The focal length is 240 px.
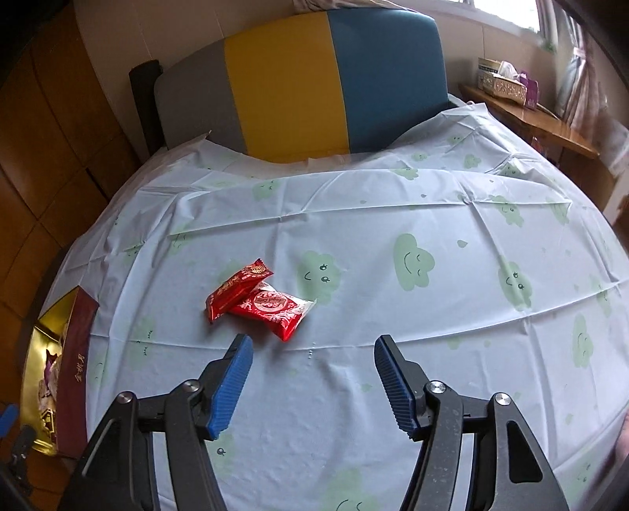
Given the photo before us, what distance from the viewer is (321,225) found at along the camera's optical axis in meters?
0.28

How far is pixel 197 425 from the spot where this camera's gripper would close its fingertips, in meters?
0.08

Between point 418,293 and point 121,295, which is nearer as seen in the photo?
point 418,293

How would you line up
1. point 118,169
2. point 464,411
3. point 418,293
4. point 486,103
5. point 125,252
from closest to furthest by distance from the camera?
point 464,411
point 418,293
point 125,252
point 486,103
point 118,169

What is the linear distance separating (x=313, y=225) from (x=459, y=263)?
0.17 meters

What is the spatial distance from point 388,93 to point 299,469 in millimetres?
904

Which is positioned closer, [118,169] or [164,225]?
[164,225]

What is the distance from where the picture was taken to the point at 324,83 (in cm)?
60.1

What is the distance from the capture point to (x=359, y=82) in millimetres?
584

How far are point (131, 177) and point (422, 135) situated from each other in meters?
1.03

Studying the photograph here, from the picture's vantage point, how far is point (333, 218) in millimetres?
285

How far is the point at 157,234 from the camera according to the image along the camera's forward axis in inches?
13.39

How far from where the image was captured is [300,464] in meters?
0.14

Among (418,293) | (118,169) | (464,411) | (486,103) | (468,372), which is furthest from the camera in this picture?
(118,169)

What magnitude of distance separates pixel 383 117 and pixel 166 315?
815mm

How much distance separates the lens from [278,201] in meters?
0.32

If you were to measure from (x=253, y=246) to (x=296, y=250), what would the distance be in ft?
0.18

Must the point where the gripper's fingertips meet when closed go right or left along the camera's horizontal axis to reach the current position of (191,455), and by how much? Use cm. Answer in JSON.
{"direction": "left", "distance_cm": 3.2}

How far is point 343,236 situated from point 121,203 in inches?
26.23

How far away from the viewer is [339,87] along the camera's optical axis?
606 mm

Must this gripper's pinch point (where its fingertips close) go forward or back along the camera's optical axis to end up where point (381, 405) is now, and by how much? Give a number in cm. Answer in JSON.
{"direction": "forward", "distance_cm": 3.3}

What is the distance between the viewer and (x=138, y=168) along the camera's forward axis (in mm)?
1112

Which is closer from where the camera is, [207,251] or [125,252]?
[207,251]

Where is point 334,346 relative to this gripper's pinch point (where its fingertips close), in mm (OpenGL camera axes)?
(18, -24, -69)

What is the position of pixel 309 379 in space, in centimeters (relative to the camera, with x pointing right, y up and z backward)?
(-0.2, -8.6, -18.5)

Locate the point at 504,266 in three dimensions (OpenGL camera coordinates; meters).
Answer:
(0.211, 0.009, -0.204)

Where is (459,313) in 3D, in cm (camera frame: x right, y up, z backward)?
(13.5, -3.5, -19.1)
